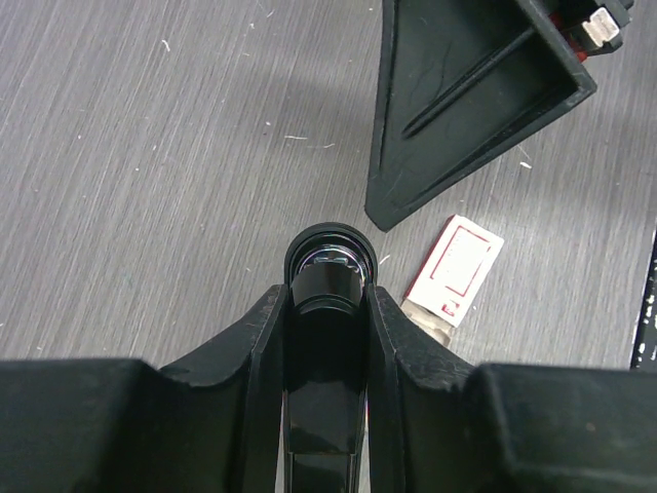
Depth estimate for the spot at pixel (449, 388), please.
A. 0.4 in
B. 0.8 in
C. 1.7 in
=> C.
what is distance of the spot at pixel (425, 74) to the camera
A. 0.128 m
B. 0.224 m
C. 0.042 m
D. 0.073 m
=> A.
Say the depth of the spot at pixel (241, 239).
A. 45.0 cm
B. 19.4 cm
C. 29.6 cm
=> C.
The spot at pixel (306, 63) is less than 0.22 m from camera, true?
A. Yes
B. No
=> B.
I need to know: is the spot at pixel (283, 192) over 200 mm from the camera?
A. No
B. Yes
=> B.
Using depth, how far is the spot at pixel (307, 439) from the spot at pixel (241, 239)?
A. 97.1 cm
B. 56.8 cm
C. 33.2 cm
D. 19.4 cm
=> D.
